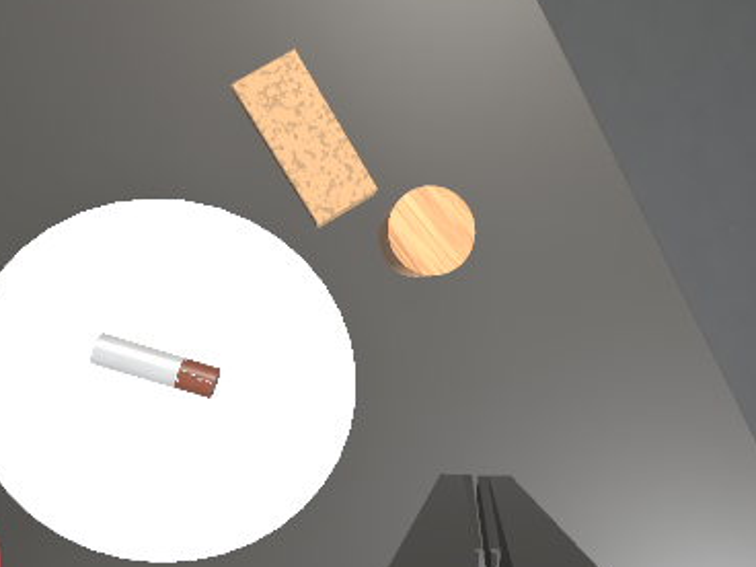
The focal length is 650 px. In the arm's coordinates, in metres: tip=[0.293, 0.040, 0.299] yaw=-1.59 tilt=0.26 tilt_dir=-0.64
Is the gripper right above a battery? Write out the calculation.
Battery: at (155, 364)
Going straight down, the gripper lands at: (364, 342)
Gap right in the picture ≈ -0.116 m
Gap up in the picture ≈ -0.013 m
Picture right, in the arm's axes = (cos(yaw), sin(yaw)) = (cos(-1.59), sin(-1.59)) = (-0.019, -1.000)
Picture up, in the arm's axes = (-sin(yaw), cos(yaw)) = (1.000, -0.019)
Move = gap right × picture right + gap up × picture up = -0.116 × (-0.019, -1.000) + (-0.013) × (1.000, -0.019) = (-0.011, 0.116) m
Goal = tip + move = (0.293, 0.040) + (-0.011, 0.116) = (0.282, 0.156) m
Distance to move = √((-0.011)² + 0.116²) = 0.117 m
Lined up (within 0.02 m)? 0.117 ≥ 0.02, so no
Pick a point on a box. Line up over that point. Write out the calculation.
Box: at (305, 138)
Going straight down, the gripper lands at: (364, 342)
Gap right in the picture ≈ -0.037 m
Gap up in the picture ≈ 0.113 m
Picture right, in the arm's axes = (cos(yaw), sin(yaw)) = (cos(-1.59), sin(-1.59)) = (-0.019, -1.000)
Picture up, in the arm's axes = (-sin(yaw), cos(yaw)) = (1.000, -0.019)
Move = gap right × picture right + gap up × picture up = -0.037 × (-0.019, -1.000) + 0.113 × (1.000, -0.019) = (0.114, 0.035) m
Goal = tip + move = (0.293, 0.040) + (0.114, 0.035) = (0.407, 0.075) m
Distance to move = √(0.114² + 0.035²) = 0.119 m
Lined up to begin with (within 0.02 m)? 0.119 ≥ 0.02, so no
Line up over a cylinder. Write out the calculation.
Cylinder: at (426, 233)
Going straight down, the gripper lands at: (364, 342)
Gap right in the picture ≈ 0.026 m
Gap up in the picture ≈ 0.064 m
Picture right, in the arm's axes = (cos(yaw), sin(yaw)) = (cos(-1.59), sin(-1.59)) = (-0.019, -1.000)
Picture up, in the arm's axes = (-sin(yaw), cos(yaw)) = (1.000, -0.019)
Move = gap right × picture right + gap up × picture up = 0.026 × (-0.019, -1.000) + 0.064 × (1.000, -0.019) = (0.064, -0.027) m
Goal = tip + move = (0.293, 0.040) + (0.064, -0.027) = (0.357, 0.013) m
Distance to move = √(0.064² + (-0.027)²) = 0.069 m
Lined up to begin with (within 0.02 m)? 0.069 ≥ 0.02, so no
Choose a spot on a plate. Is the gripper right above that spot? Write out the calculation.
Plate: at (148, 436)
Going straight down, the gripper lands at: (364, 342)
Gap right in the picture ≈ -0.124 m
Gap up in the picture ≈ -0.057 m
Picture right, in the arm's axes = (cos(yaw), sin(yaw)) = (cos(-1.59), sin(-1.59)) = (-0.019, -1.000)
Picture up, in the arm's axes = (-sin(yaw), cos(yaw)) = (1.000, -0.019)
Move = gap right × picture right + gap up × picture up = -0.124 × (-0.019, -1.000) + (-0.057) × (1.000, -0.019) = (-0.055, 0.125) m
Goal = tip + move = (0.293, 0.040) + (-0.055, 0.125) = (0.238, 0.165) m
Distance to move = √((-0.055)² + 0.125²) = 0.137 m
Lined up (within 0.02 m)? 0.137 ≥ 0.02, so no
